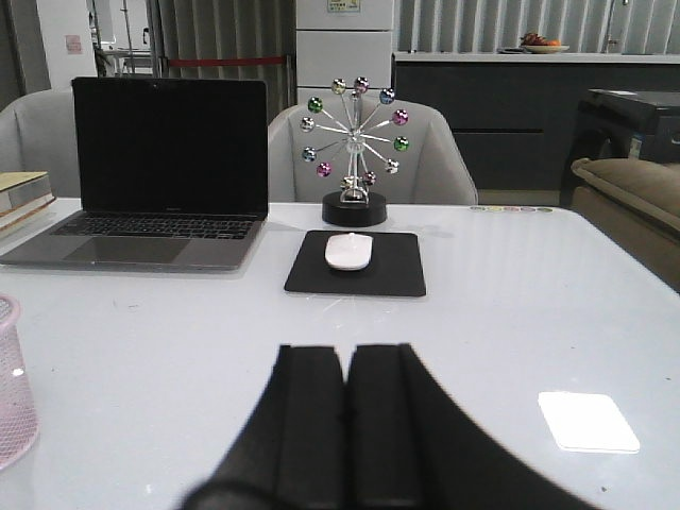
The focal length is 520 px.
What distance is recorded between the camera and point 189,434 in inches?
15.09

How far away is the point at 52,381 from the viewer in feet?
1.444

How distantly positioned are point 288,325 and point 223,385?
10.6cm

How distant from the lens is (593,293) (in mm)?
596

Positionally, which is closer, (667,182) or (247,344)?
(247,344)

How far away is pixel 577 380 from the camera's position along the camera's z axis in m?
0.444

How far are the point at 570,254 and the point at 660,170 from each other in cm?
87.9

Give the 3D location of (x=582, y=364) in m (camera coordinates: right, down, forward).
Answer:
(0.217, 0.108, 0.466)

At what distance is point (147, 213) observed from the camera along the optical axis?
2.712ft

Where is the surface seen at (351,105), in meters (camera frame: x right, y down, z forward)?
(0.030, -0.286, 1.095)

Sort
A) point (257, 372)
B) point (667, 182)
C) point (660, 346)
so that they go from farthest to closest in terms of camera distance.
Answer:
point (667, 182) > point (660, 346) > point (257, 372)

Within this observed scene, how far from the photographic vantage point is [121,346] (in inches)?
19.25

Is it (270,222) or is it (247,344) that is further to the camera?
(270,222)

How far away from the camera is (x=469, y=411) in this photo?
406mm

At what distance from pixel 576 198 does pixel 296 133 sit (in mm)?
994

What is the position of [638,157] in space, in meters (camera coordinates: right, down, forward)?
(0.937, -0.264, 1.640)

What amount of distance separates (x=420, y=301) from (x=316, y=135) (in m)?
0.577

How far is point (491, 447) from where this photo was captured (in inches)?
3.23

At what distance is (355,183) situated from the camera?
0.817 metres

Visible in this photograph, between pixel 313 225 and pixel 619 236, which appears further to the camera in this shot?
pixel 619 236

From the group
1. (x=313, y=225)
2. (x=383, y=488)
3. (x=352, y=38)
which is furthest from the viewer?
(x=352, y=38)

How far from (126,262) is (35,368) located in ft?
0.680

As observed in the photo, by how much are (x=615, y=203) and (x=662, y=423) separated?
1154 millimetres
